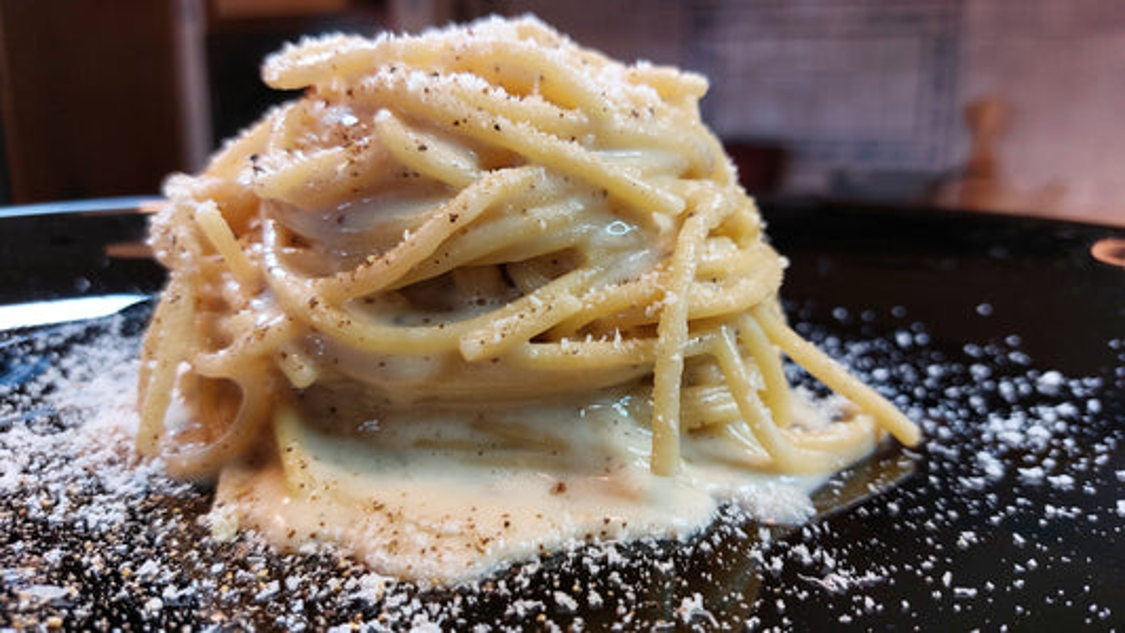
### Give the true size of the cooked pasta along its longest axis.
Maybe 11.4 cm.

